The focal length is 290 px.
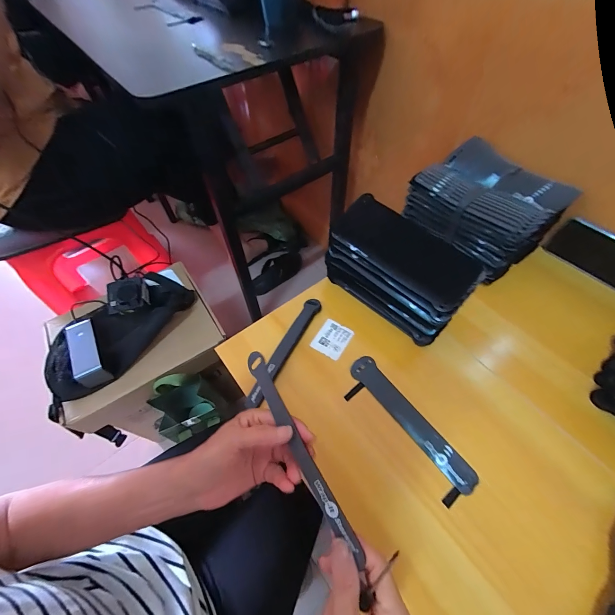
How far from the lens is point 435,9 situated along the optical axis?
0.532 metres

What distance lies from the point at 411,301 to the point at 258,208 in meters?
1.102

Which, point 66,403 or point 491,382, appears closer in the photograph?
point 491,382

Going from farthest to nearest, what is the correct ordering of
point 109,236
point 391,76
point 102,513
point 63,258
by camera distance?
point 63,258
point 109,236
point 391,76
point 102,513

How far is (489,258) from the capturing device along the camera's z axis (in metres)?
0.475

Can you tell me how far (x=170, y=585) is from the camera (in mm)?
329

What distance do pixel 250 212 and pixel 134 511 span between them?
121.9 centimetres

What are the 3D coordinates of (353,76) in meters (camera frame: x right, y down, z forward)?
(0.101, -0.506, 0.634)

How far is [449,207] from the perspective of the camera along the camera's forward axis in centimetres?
48.5

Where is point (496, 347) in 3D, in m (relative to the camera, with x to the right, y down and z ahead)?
(0.293, 0.061, 0.448)

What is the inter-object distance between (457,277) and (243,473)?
13.35 inches

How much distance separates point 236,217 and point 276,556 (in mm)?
1191

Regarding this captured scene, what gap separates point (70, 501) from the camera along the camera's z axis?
0.906 feet

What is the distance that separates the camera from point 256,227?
136.1 cm

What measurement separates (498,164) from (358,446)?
0.516 m

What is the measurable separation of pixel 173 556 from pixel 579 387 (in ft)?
1.922

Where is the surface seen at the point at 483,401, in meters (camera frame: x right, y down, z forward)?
(0.244, 0.130, 0.401)

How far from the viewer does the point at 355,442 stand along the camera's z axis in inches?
14.65

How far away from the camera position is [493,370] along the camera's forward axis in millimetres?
426

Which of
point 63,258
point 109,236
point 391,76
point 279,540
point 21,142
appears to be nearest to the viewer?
point 279,540

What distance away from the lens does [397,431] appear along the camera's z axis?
0.377 metres

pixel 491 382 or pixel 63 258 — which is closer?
pixel 491 382

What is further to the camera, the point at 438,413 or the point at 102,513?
the point at 438,413
